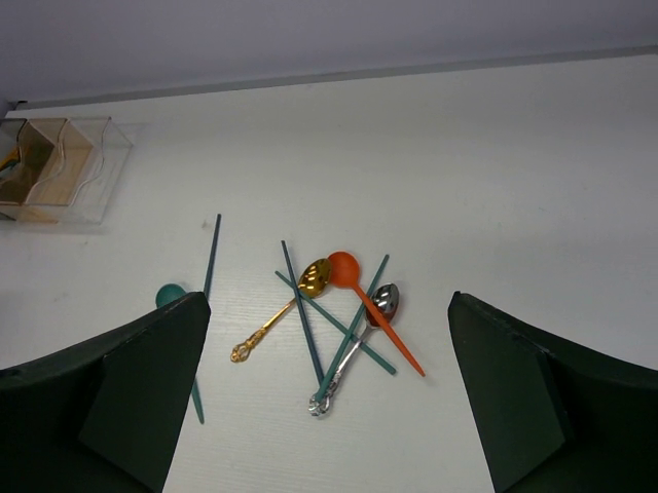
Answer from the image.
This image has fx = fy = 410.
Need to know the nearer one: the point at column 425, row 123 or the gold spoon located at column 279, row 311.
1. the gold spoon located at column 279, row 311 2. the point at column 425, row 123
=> 1
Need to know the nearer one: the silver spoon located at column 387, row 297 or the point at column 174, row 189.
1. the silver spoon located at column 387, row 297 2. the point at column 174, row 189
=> 1
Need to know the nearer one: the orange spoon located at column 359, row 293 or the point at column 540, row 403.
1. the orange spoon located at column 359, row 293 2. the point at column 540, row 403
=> 2
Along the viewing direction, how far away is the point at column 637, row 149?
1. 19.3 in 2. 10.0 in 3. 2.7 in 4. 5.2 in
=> 1
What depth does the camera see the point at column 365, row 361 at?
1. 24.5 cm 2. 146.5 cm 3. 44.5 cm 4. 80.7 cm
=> 3
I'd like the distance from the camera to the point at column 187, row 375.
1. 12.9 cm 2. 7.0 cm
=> 1
